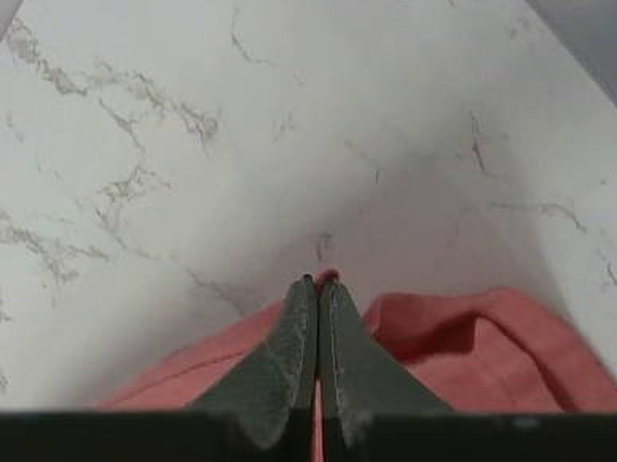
**Question:** Guess how far the surface at [137, 53] is from the lens. (Unit: mm)
**Answer:** ~280 millimeters

**Question:** The surface at [467, 177] from the surface at [498, 435], distance? (Unit: mm)
**Answer:** ~183 millimeters

**Question:** Please tell me the depth of the surface at [498, 435] as seen from the camera. (Unit: mm)
**Answer:** ~33 millimeters

**Question:** What's the camera depth reading for the surface at [467, 177]? (Unit: mm)
**Answer:** ~209 millimeters

**Question:** Give me the range from the camera to the surface at [35, 384]. (Unit: mm)
**Answer:** ~371 millimeters

**Question:** The surface at [582, 239] or the surface at [93, 35], which one's closer?
**Answer:** the surface at [582, 239]

**Question:** What's the depth of the surface at [295, 67] in this frame? (Unit: mm)
**Answer:** ~237 millimeters

